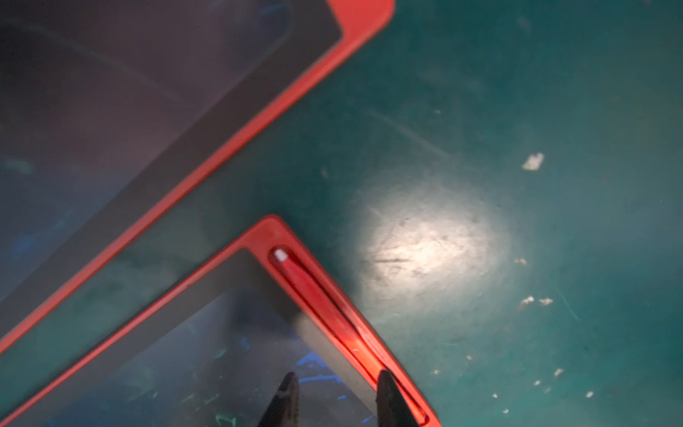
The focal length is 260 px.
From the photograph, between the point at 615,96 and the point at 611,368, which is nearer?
the point at 615,96

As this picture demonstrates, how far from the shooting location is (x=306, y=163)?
0.085 meters

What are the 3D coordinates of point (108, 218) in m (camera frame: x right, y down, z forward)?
(-0.077, 0.001, 0.083)

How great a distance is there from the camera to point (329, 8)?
7.1 centimetres

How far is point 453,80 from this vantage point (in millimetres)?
80

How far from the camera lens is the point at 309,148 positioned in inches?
3.28

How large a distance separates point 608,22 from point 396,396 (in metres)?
0.119

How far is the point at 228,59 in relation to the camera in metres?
0.073

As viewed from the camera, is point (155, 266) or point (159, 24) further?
point (155, 266)

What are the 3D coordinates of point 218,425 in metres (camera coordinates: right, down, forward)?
(-0.061, 0.098, 0.119)

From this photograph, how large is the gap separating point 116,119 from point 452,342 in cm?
14.7

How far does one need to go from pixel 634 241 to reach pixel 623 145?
0.041m

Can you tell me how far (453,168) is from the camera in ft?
0.293

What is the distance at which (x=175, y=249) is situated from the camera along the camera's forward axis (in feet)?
0.296

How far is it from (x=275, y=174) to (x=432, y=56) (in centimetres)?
5.7

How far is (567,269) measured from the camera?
107 millimetres

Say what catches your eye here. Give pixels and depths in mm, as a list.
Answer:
- dark writing tablet (166,371): 106 mm
- red stylus (320,299): 101 mm

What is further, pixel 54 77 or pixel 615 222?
pixel 615 222
